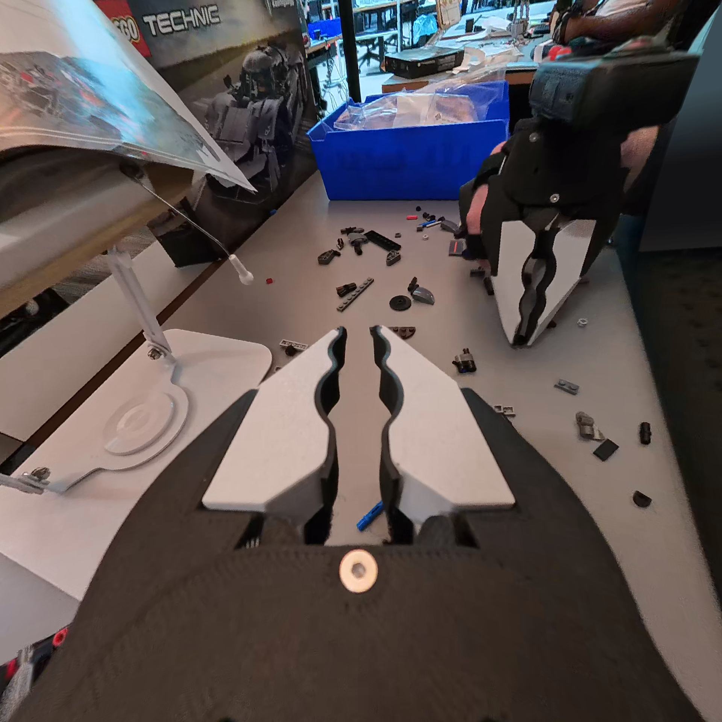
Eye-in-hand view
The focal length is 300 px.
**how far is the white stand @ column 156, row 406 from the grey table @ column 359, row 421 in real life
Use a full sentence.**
The segment joining the grey table @ column 359, row 421 and the white stand @ column 156, row 406 has a length of 187 millimetres.

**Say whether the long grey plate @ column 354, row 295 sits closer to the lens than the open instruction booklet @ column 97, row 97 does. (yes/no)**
no

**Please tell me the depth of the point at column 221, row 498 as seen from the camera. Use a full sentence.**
Measured from the camera, the point at column 221, row 498 is 64 millimetres away.

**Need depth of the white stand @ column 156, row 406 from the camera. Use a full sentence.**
In camera coordinates, the white stand @ column 156, row 406 has a depth of 276 millimetres.

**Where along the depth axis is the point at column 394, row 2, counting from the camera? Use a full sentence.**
The point at column 394, row 2 sits 4060 millimetres from the camera.

